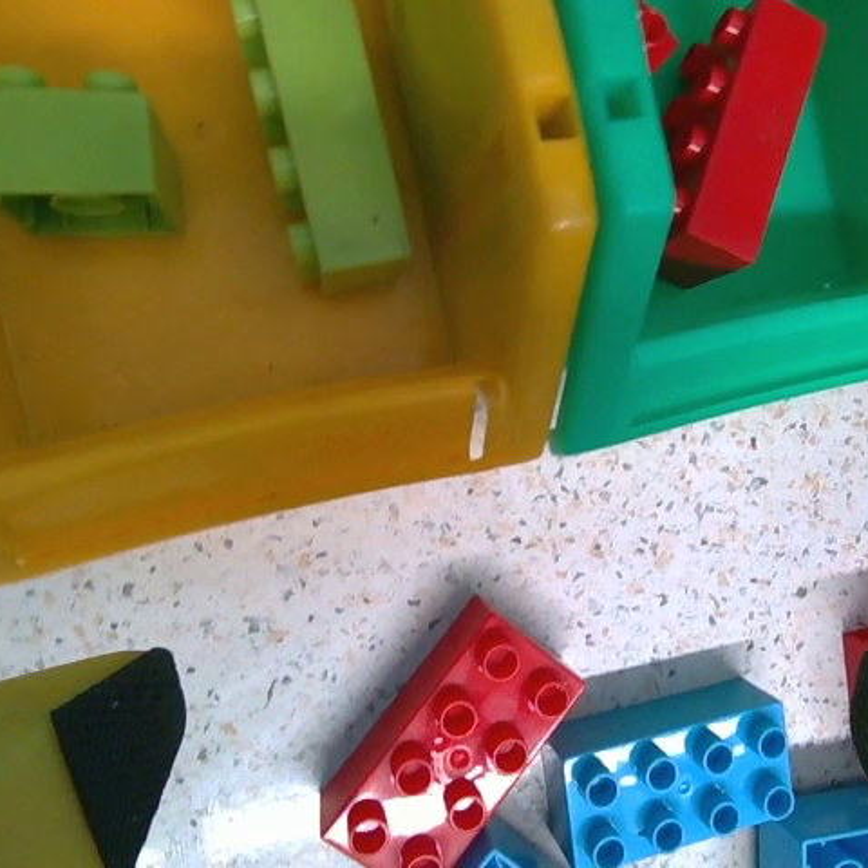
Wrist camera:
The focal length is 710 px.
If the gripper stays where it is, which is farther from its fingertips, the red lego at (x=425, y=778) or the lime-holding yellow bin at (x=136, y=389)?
lime-holding yellow bin
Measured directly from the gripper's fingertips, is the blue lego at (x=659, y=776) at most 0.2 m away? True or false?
True
